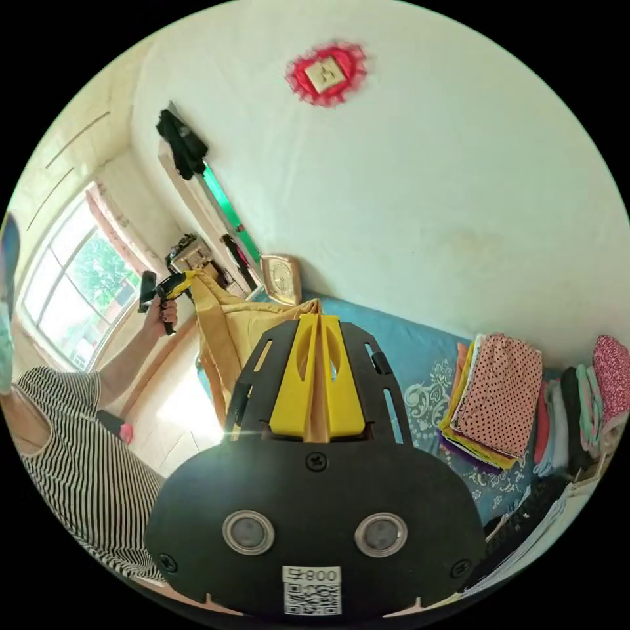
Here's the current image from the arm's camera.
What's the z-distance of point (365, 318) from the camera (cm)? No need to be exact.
About 109 centimeters
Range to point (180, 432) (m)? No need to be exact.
About 1.69 meters
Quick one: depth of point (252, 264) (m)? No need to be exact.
About 1.41 meters
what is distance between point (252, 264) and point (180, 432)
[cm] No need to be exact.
About 226 centimeters
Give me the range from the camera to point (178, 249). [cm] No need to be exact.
About 187 centimeters
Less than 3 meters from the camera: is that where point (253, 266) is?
Yes
